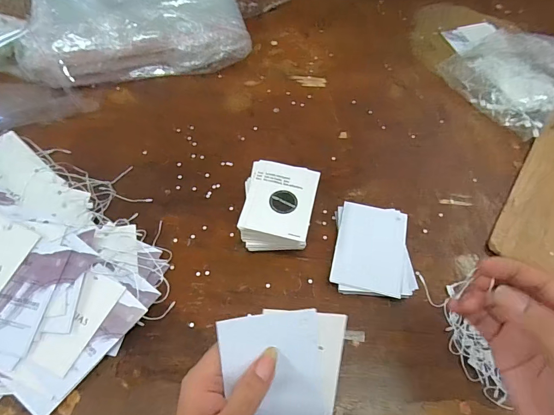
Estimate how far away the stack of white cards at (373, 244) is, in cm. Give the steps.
Edges: (374, 207), (374, 295)
Actual span ≈ 9.6 cm
Span in pixels = 295 - 207 = 88 px
Focal length ≈ 360 px
Depth = focal length × actual span / span in pixels = 360 × 9.6 / 88 = 39.3 cm
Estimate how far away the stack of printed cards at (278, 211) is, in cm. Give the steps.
Edges: (285, 164), (267, 251)
Actual span ≈ 9.8 cm
Span in pixels = √((285 - 267)² + (251 - 164)²) = 89 px
Depth = focal length × actual span / span in pixels = 360 × 9.8 / 89 = 39.6 cm
